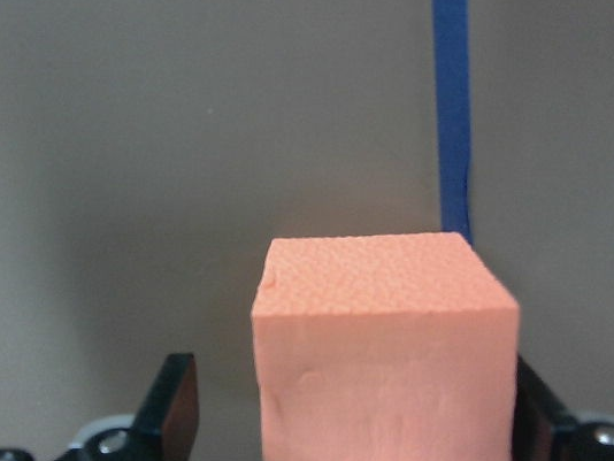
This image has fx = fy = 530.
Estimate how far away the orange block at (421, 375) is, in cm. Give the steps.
Physical span ~ 5.8 cm
Endpoints: (258, 375), (514, 375)
Span in the image = 514 - 258 = 256 px
Depth = focal length * physical span / span in the image = 530 * 5.8 / 256 = 12.0 cm
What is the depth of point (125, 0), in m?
0.156
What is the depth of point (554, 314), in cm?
17.4
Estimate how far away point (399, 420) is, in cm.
12.2
